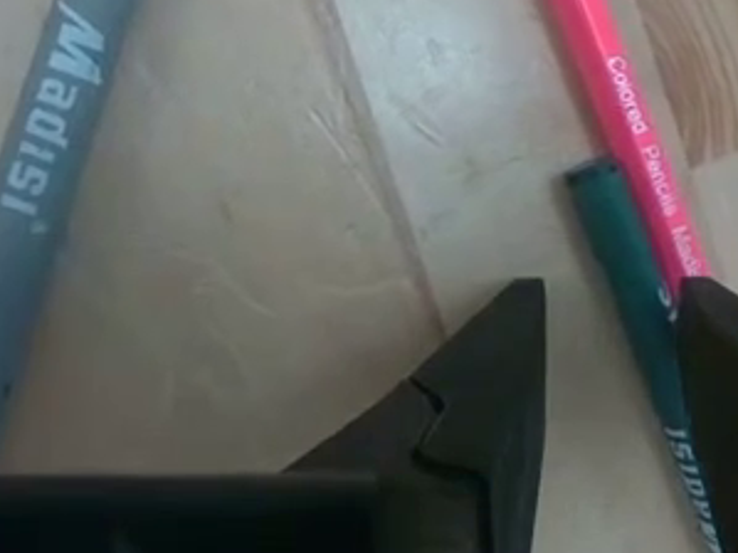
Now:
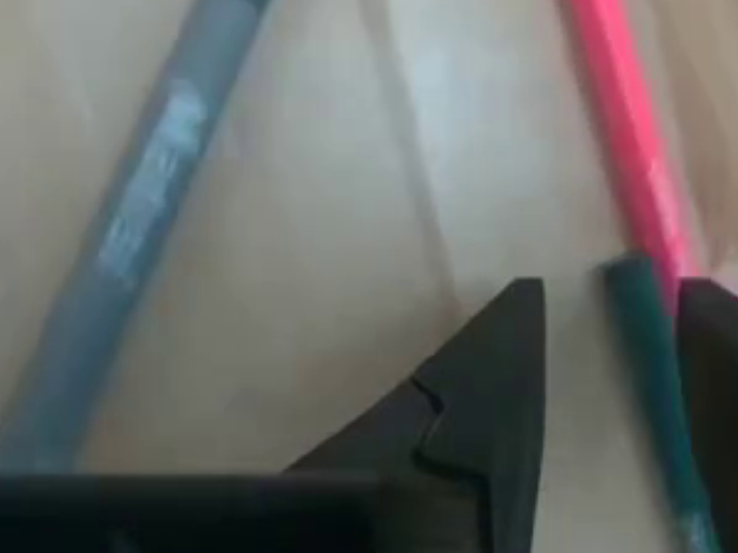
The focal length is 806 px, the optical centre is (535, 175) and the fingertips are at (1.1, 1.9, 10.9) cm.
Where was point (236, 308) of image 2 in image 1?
[162, 244]
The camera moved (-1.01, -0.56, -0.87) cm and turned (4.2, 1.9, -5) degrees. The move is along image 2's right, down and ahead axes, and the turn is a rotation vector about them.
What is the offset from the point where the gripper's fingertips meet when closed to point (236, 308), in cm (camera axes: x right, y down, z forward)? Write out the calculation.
Match in image 1: (162, 244)
Lens distortion: small
Without the rotation = (162, 244) rotated by (-4.2, -1.9, 5) degrees = (119, 271)
Disparity in x = 119 - 236 = -117 px
Pixels from centre = 119 - 535 = -416 px
Depth = (focal length · move right - pixels from centre · move ahead) / disparity = (806 · (-1.01) - (-416) · (-0.87)) / (-117) = (-814.06 - 361.92) / (-117) = -1175.98 / (-117) = 10.1 cm
Right of the camera = (x - centre x) · depth / focal length = (236 - 535) · 10.1 / 806 = -3.7 cm
Down from the camera = (y - centre y) · depth / focal length = (308 - 175) · 10.1 / 806 = 1.7 cm
Offset = (right, down, depth) - fingertips = (-3.7, 1.7, 10.1) - (1.1, 1.9, 10.9) = (-4.8, -0.2, -0.8) cm
Between the fingers? maybe
